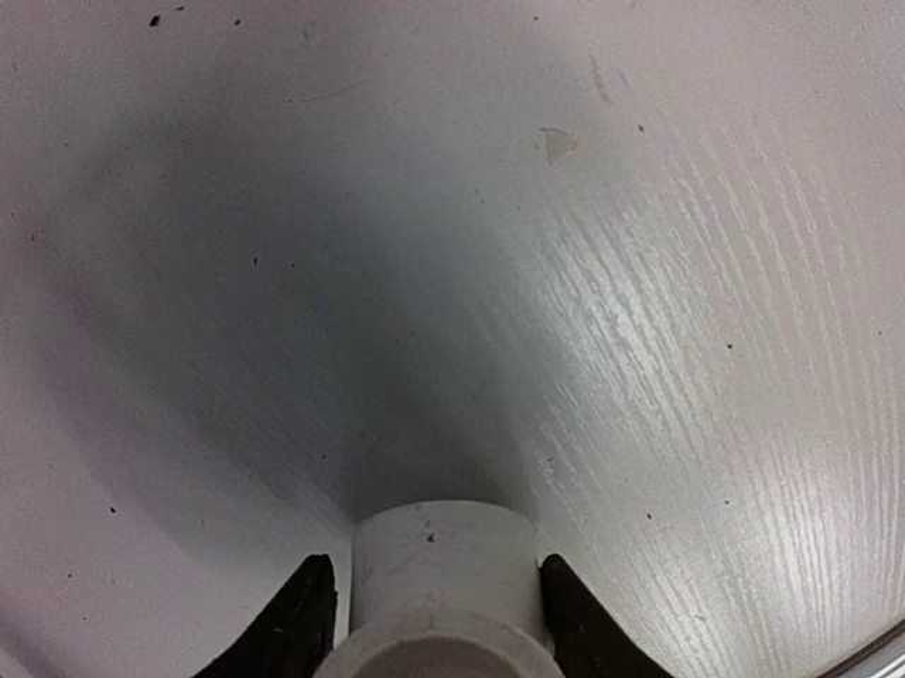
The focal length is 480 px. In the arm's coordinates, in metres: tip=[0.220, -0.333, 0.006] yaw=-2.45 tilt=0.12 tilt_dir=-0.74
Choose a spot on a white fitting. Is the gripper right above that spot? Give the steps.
White fitting: pixel (434, 554)
Where the gripper would land: (442, 546)
Gap right in the picture ≈ -0.001 m
Gap up in the picture ≈ 0.016 m
Picture right, in the arm's axes = (cos(yaw), sin(yaw)) = (cos(-2.45), sin(-2.45)) = (-0.770, -0.638)
Picture up, in the arm's axes = (-sin(yaw), cos(yaw)) = (0.638, -0.770)
Move = gap right × picture right + gap up × picture up = -0.001 × (-0.770, -0.638) + 0.016 × (0.638, -0.770) = (0.011, -0.012) m
Target = tip + move = (0.220, -0.333) + (0.011, -0.012) = (0.231, -0.345) m
Length of the move = √(0.011² + (-0.012)²) = 0.016 m
Lined up (within 0.02 m)? 0.016 < 0.02, so yes
